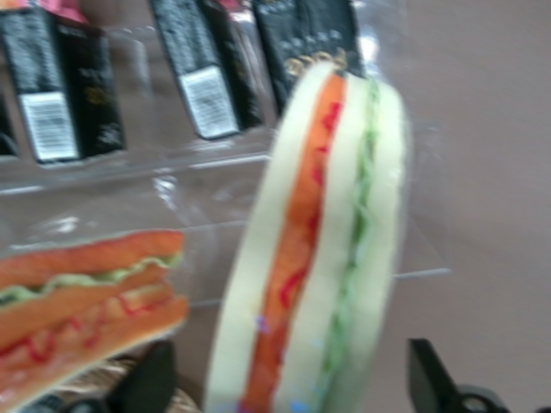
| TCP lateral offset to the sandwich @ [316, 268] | Right: 0.008 m. |
